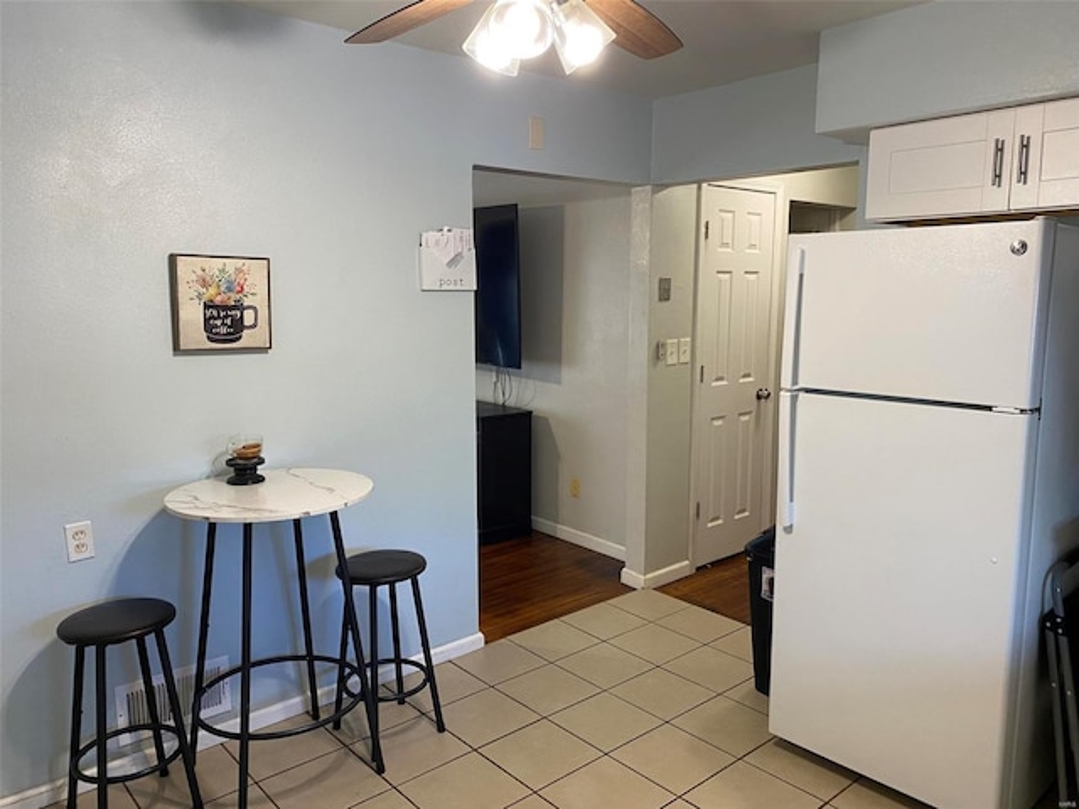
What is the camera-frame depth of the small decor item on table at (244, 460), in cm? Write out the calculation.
Edge pixels: (244, 436), (244, 485)
Actual size across the view ≈ 15.3 cm
Size in the image = 485 − 436 = 49 px
Focal length ≈ 800 px
Depth = focal length × actual size ÷ size in the image = 800 × 15.3 ÷ 49 = 249.8 cm
